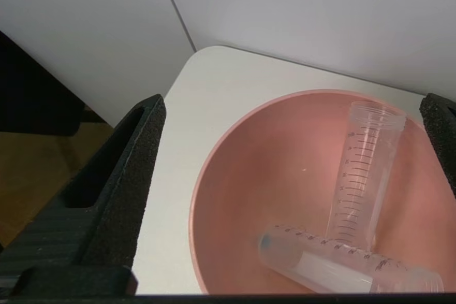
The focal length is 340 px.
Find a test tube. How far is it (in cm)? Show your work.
Pixel: (377, 121)
Opposite edges: (344, 242), (380, 104)
Size in pixels = sqrt((380 - 344)^2 + (242 - 104)^2) = 143 px
Physical size: about 8.9 cm
Distance from the camera = focal length * physical size / size in pixels = 340 * 8.9 / 143 = 21.2 cm
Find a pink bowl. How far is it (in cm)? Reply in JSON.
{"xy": [266, 181], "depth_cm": 24.6}
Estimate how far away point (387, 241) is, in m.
0.217
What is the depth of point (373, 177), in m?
0.189
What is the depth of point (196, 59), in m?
0.340
